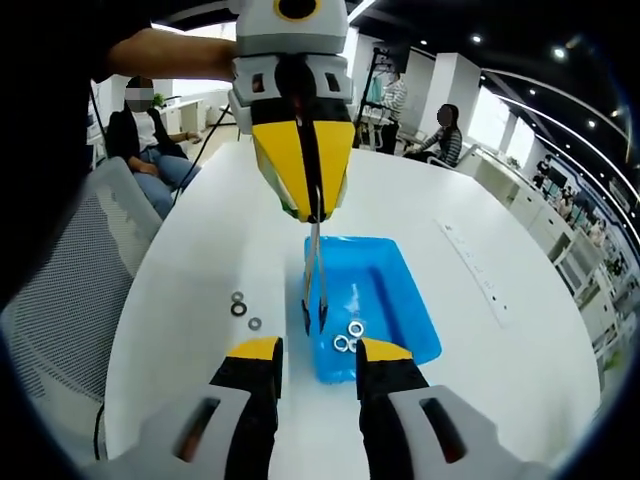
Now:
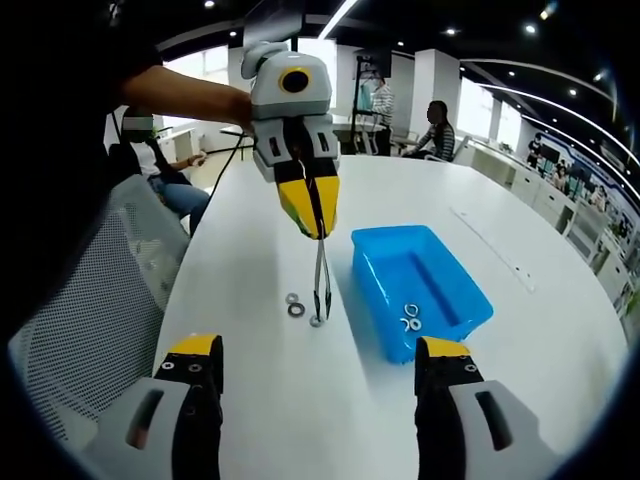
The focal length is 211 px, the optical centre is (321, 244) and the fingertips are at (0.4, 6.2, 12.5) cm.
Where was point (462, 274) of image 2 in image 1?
[417, 299]
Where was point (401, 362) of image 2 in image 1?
[331, 383]
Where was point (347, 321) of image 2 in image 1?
[286, 331]
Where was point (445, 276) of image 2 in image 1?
[402, 298]
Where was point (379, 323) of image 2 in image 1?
[315, 340]
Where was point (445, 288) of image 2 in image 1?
[399, 311]
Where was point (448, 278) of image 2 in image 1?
[404, 300]
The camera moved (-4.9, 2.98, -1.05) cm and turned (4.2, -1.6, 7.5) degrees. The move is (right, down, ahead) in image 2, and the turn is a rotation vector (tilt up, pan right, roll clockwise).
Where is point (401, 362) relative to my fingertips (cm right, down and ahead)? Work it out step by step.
In image 1: (331, 383)
Lens distortion: too large to triangulate
Depth by eye: about 17.3 cm
Right of the camera: about 7.9 cm
Down from the camera: about 11.6 cm
From the fingertips = (right, down, depth) - fingertips = (7.9, 11.6, 17.3) - (0.4, 6.2, 12.5) = (7.5, 5.4, 4.8) cm
Would closing now pinch that exact spot? no
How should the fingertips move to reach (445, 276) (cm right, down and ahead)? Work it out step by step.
In image 1: (402, 298)
Lens distortion: significant, but it mostly cancels in the depth
Without the rotation = (402, 298) rotated by (-4.2, 1.6, -7.5) degrees = (418, 304)
Parallax in y = 304 - 276 = 28 px
Pixels from centre = 304 - 244 = 60 px
Depth = (focal length * move down - pixels from centre * move ahead) / parallax = (211 * 2.98 - 60 * (-1.05)) / 28 = (628.78 - (-63)) / 28 = 691.78 / 28 = 24.7 cm
Right of the camera: about 16.7 cm
Down from the camera: about 4.4 cm
From the fingertips = (right, down, depth) - fingertips = (16.7, 4.4, 24.7) - (0.4, 6.2, 12.5) = (16.3, -1.8, 12.2) cm
Would closing now pinch that exact spot? no
